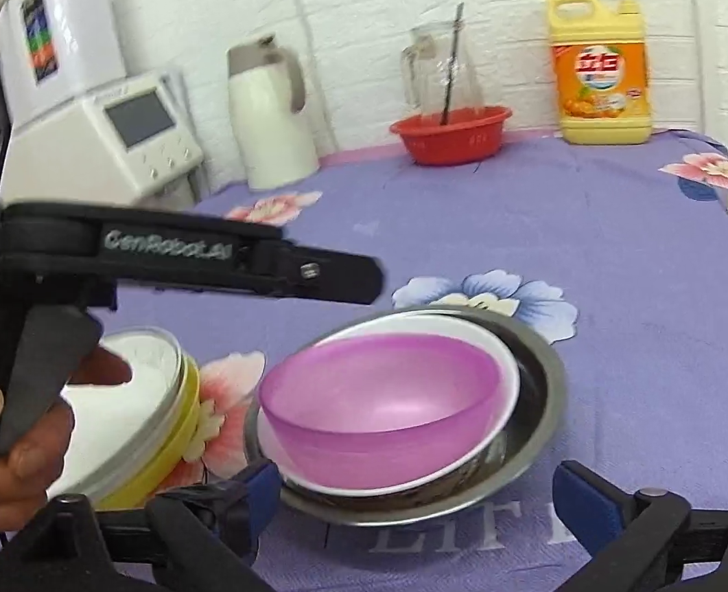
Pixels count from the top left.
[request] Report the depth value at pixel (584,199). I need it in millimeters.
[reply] Approx. 489 mm
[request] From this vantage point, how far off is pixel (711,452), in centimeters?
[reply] Approx. 18.7 cm
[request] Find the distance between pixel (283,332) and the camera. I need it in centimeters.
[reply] Approx. 39.1 cm
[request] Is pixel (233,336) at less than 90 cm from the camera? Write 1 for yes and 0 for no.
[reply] 1
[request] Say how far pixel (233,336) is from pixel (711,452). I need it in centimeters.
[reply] Approx. 34.3 cm
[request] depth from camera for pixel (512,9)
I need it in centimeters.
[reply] Approx. 71.6 cm
